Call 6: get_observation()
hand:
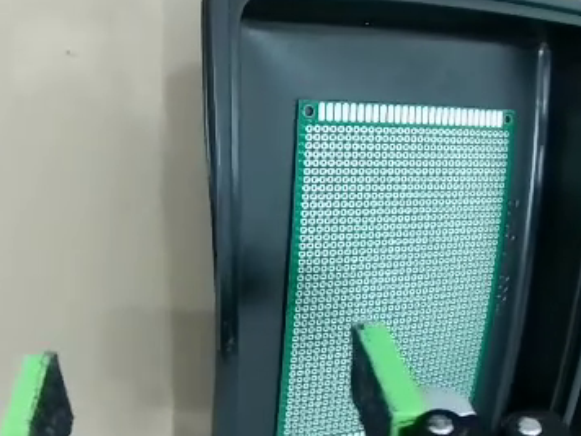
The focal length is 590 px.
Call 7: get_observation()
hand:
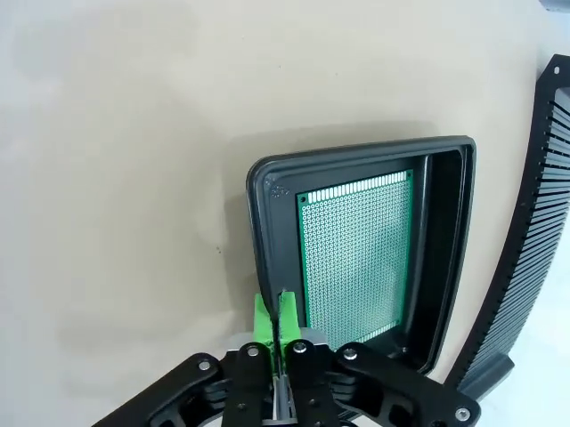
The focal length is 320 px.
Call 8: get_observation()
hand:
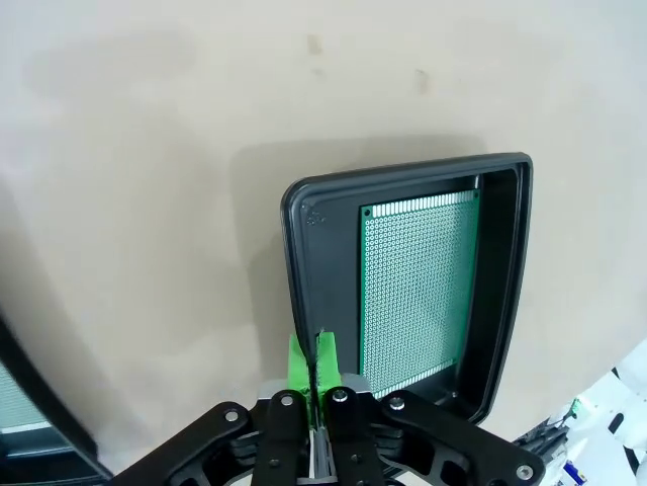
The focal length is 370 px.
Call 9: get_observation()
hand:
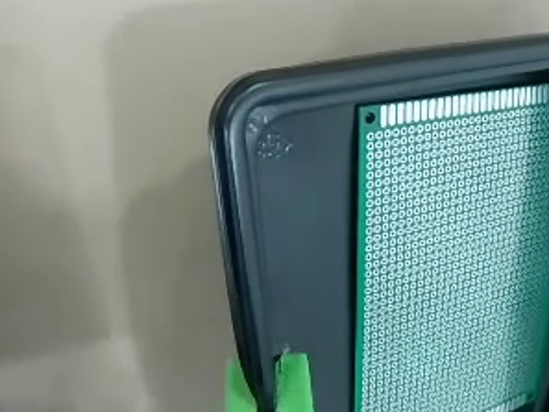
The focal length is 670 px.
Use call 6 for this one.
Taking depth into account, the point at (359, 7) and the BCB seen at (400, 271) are 8.6 centimeters apart.
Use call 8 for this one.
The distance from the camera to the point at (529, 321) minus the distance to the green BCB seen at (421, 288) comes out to 9.4 centimeters.
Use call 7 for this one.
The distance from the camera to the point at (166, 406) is 7.7 centimeters.
